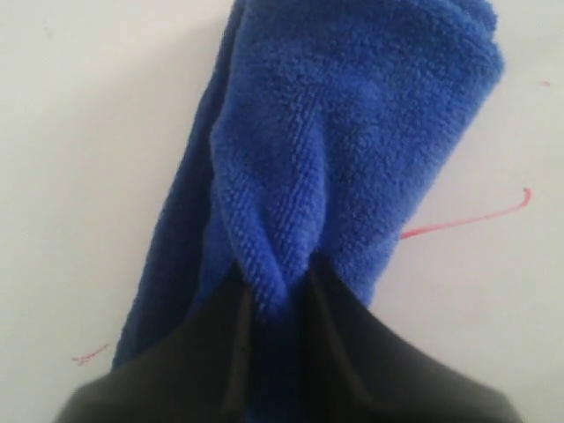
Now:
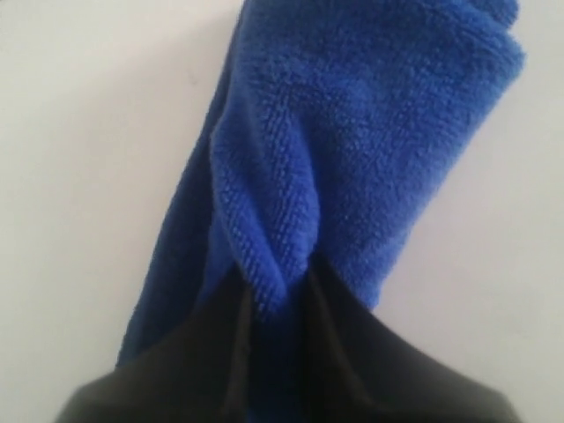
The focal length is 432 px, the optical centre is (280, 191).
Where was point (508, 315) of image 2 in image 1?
hidden
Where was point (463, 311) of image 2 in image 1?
hidden
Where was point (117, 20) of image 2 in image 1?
out of view
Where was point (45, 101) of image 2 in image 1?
out of view
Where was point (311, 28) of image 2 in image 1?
moved
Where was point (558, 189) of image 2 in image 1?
hidden
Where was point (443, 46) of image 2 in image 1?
moved
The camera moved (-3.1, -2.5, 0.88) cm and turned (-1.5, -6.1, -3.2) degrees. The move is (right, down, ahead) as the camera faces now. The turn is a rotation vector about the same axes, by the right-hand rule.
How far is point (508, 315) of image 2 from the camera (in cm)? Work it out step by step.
Match in image 1: hidden, so can't triangulate
Depth by eye ≈ 13.5 cm
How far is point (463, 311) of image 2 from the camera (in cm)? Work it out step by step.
Match in image 1: hidden, so can't triangulate
Depth by eye ≈ 13.8 cm
